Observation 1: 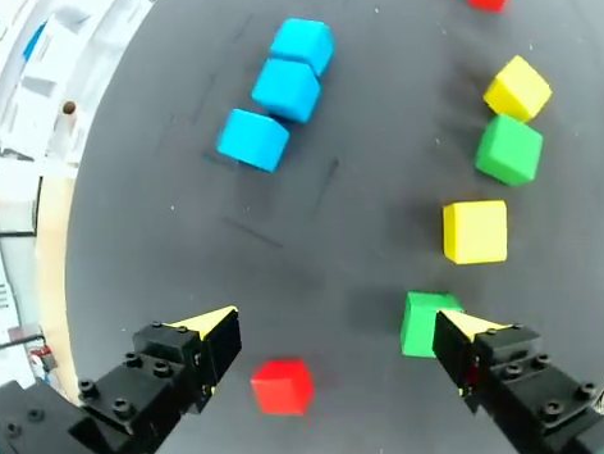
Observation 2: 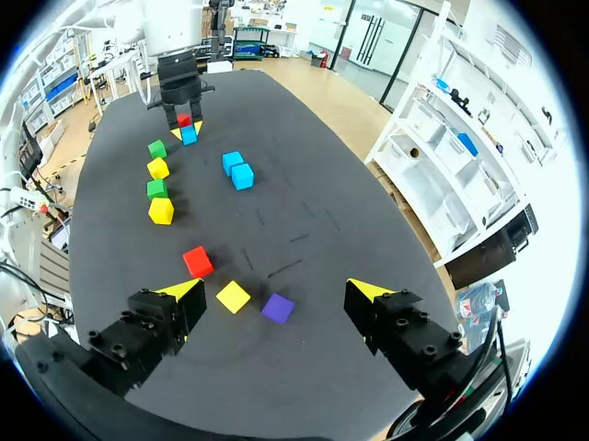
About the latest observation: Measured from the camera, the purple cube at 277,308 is 21.3 cm away.
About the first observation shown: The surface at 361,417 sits 16.4 cm from the camera.
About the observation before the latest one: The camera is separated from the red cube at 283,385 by 15.3 cm.
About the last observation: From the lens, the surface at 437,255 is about 121.6 cm away.
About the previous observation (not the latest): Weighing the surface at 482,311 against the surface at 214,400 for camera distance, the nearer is the surface at 482,311.
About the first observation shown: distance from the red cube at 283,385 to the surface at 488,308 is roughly 14.1 cm
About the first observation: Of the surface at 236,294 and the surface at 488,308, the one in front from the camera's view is the surface at 488,308.
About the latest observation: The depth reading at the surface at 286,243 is 29.5 cm.
